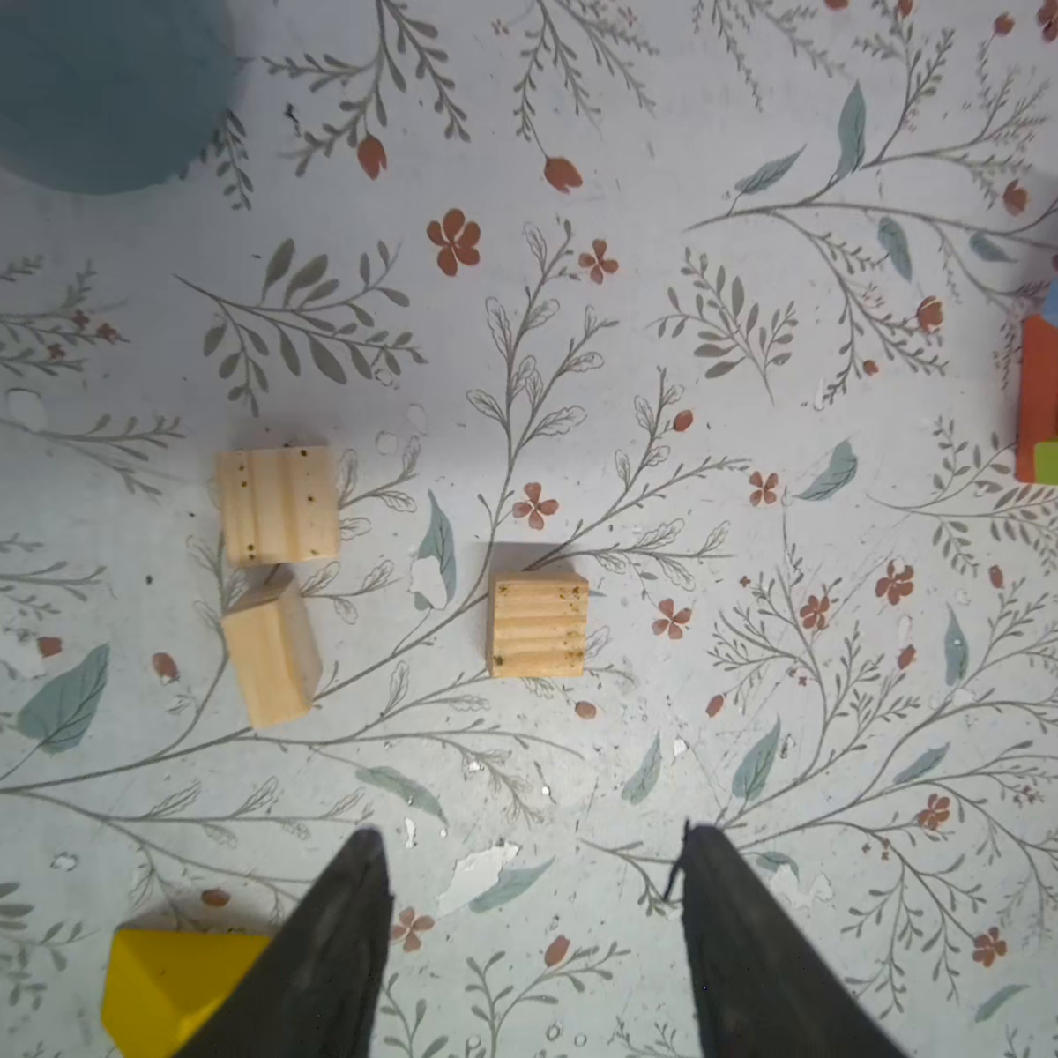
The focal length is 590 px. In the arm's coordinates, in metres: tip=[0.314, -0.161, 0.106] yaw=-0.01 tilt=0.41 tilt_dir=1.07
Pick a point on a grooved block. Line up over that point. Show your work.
Grooved block: at (537, 623)
Spot straight below the gripper: (472, 653)
Error right in the image ≈ 0.019 m
Error up in the image ≈ 0.012 m
Image right, in the arm's axes = (cos(yaw), sin(yaw)) = (cos(-0.01), sin(-0.01)) = (1.000, -0.010)
Image up, in the arm's axes = (-sin(yaw), cos(yaw)) = (0.010, 1.000)
Move = error right × image right + error up × image up = 0.019 × (1.000, -0.010) + 0.012 × (0.010, 1.000) = (0.019, 0.012) m
New position = tip + move = (0.314, -0.161) + (0.019, 0.012) = (0.333, -0.149) m
Distance to move = √(0.019² + 0.012²) = 0.022 m
Lined up already (within 0.02 m)? 0.022 ≥ 0.02, so no
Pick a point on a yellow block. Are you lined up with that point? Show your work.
Yellow block: at (158, 980)
Spot straight below the gripper: (472, 653)
Error right in the image ≈ -0.091 m
Error up in the image ≈ -0.078 m
Image right, in the arm's axes = (cos(yaw), sin(yaw)) = (cos(-0.01), sin(-0.01)) = (1.000, -0.010)
Image up, in the arm's axes = (-sin(yaw), cos(yaw)) = (0.010, 1.000)
Move = error right × image right + error up × image up = -0.091 × (1.000, -0.010) + (-0.078) × (0.010, 1.000) = (-0.092, -0.077) m
New position = tip + move = (0.314, -0.161) + (-0.092, -0.077) = (0.222, -0.238) m
Distance to move = √((-0.092)² + (-0.077)²) = 0.120 m
Lined up (within 0.02 m)? 0.120 ≥ 0.02, so no
